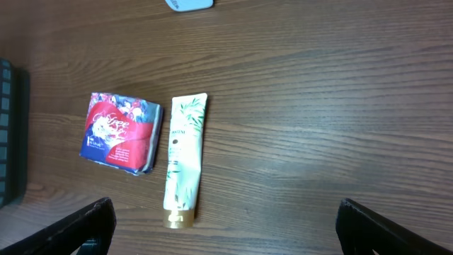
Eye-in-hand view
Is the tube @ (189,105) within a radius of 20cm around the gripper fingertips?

no

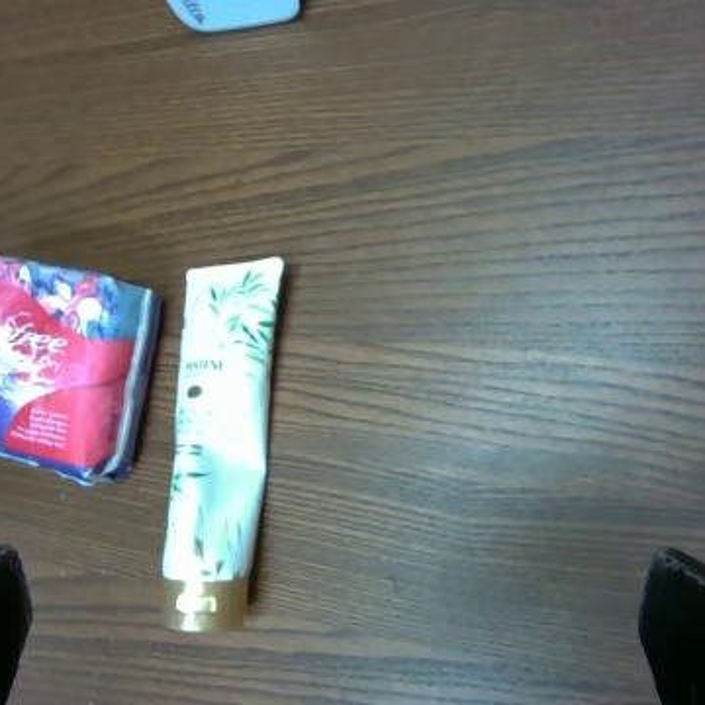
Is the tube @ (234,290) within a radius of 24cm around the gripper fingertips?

no

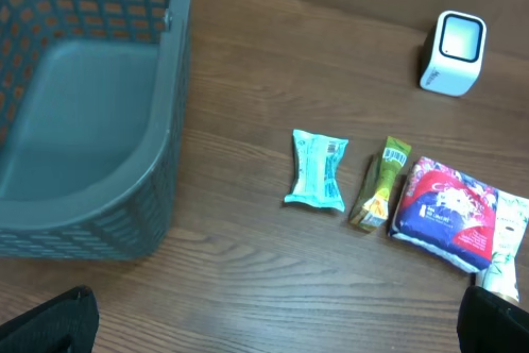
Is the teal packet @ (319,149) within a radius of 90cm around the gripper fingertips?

yes

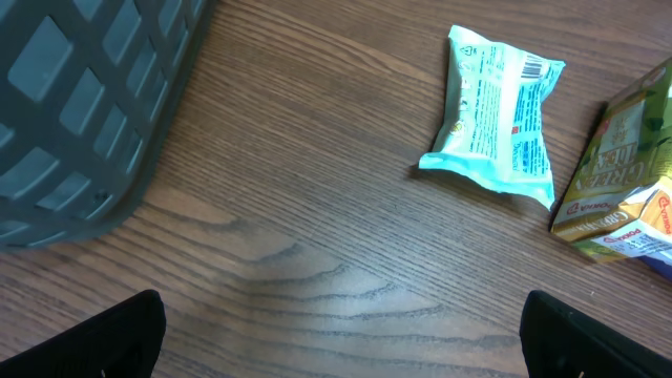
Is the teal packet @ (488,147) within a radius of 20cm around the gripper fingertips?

yes

